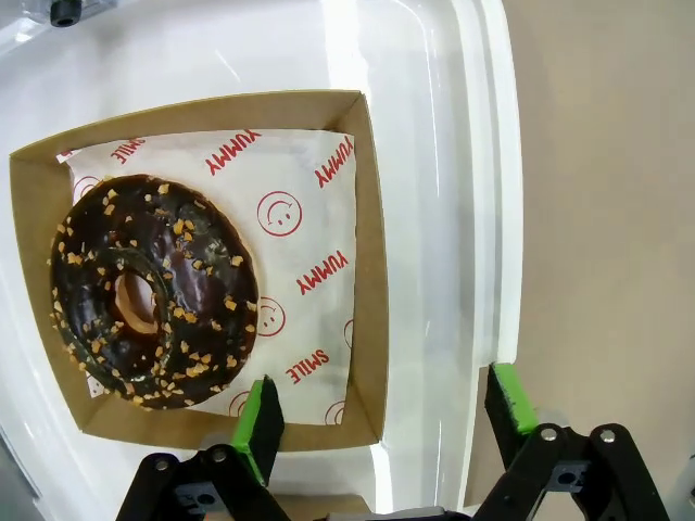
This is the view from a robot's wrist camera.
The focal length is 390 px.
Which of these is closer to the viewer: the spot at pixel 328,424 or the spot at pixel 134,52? The spot at pixel 134,52.
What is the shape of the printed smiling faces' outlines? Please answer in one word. Circular
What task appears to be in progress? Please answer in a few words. Handling a boxed food item
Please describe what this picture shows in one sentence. A chocolate-glazed doughnut sprinkled with golden pieces lies on printed paper in a brown cardboard tray, which rests in a glossy white container, with black and green gripper fingers visible at the bottom edge.
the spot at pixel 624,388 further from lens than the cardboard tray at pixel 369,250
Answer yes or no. Yes.
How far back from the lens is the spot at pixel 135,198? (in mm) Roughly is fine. 123mm.
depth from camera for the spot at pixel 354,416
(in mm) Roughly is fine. 158mm.
